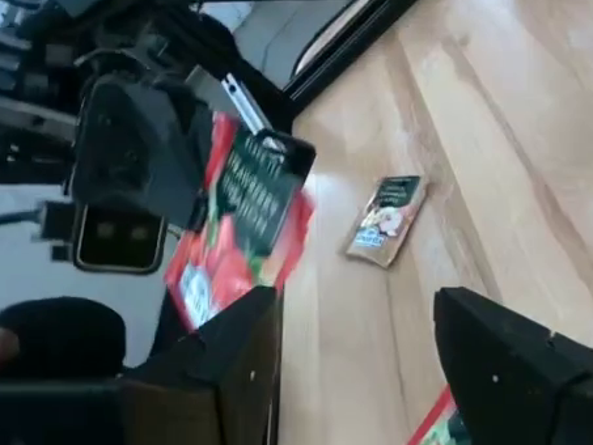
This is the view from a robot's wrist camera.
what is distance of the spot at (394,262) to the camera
30.0 centimeters.
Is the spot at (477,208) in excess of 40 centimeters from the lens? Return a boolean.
False
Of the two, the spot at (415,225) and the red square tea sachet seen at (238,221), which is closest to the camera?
The red square tea sachet seen at (238,221).
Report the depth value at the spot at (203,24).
52.1 centimeters.
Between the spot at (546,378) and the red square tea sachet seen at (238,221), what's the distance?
9.6 centimeters.
